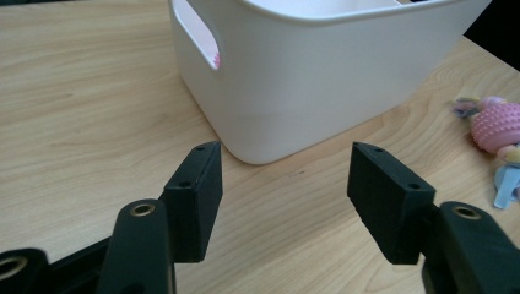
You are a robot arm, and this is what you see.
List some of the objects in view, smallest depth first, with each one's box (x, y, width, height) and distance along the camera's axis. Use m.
- white plastic bin: [170, 0, 321, 164]; 0.156 m
- pink bumpy toy: [454, 97, 66, 112]; 0.281 m

